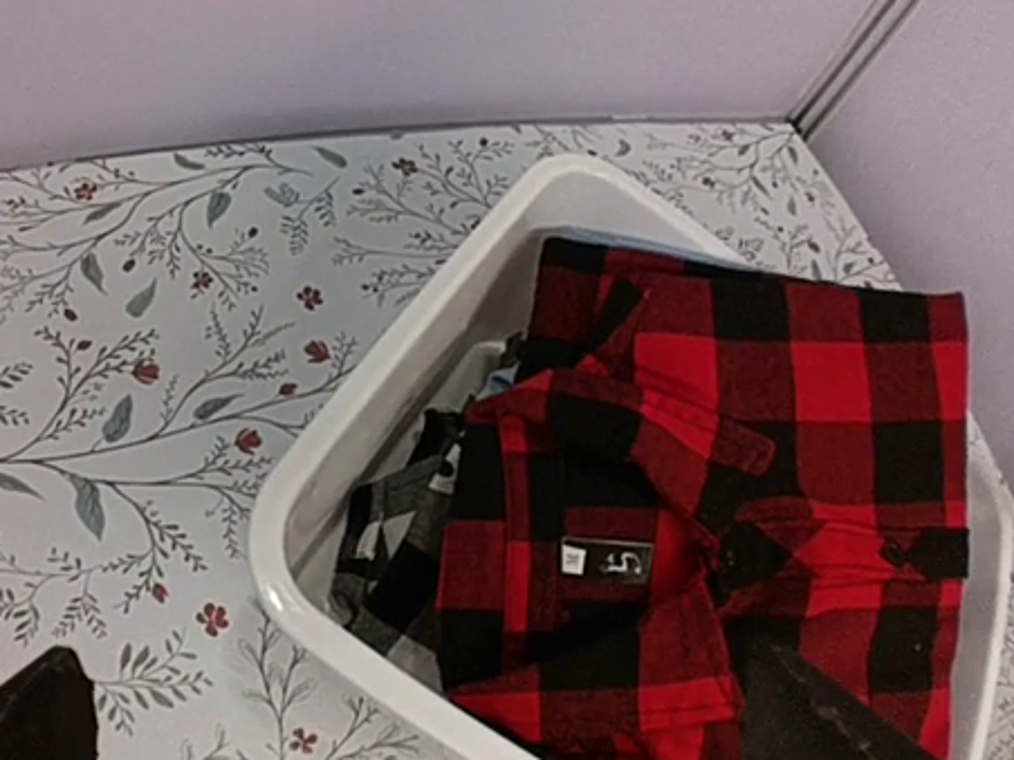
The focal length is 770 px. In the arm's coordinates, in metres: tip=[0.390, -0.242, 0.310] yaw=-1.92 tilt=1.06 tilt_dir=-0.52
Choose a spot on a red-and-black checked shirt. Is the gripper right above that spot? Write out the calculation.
Red-and-black checked shirt: at (750, 424)
Where the gripper would land: (250, 738)
Error right in the picture ≈ 0.185 m
Error up in the picture ≈ 0.121 m
Picture right, in the arm's axes = (cos(yaw), sin(yaw)) = (cos(-1.92), sin(-1.92)) = (-0.342, -0.940)
Picture up, in the arm's axes = (-sin(yaw), cos(yaw)) = (0.940, -0.342)
Move = error right × picture right + error up × picture up = 0.185 × (-0.342, -0.940) + 0.121 × (0.940, -0.342) = (0.050, -0.215) m
New position = tip + move = (0.390, -0.242) + (0.050, -0.215) = (0.440, -0.457) m
Distance to move = √(0.050² + (-0.215)²) = 0.221 m
Lined up (within 0.02 m)? 0.221 ≥ 0.02, so no
